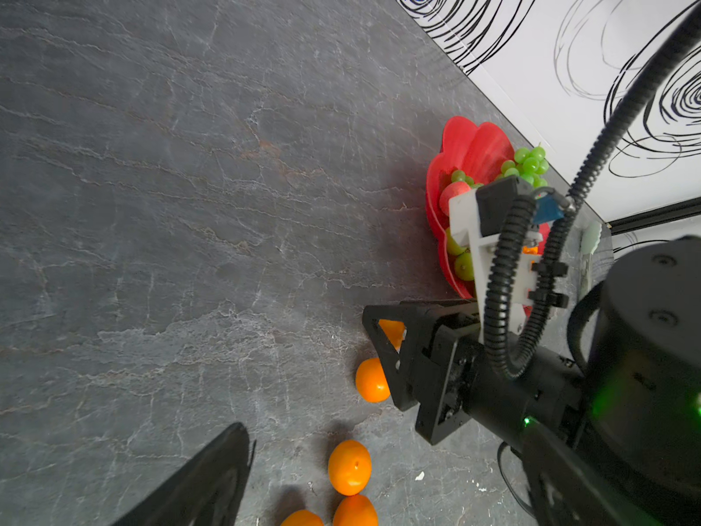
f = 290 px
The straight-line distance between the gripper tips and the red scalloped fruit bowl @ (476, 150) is 37.1 centimeters.
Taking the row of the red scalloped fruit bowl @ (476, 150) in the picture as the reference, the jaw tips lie below it.
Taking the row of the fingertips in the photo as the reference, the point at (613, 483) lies below it.
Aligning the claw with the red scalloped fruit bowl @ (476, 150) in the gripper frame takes 11.9 centimeters right and 4.0 centimeters up.
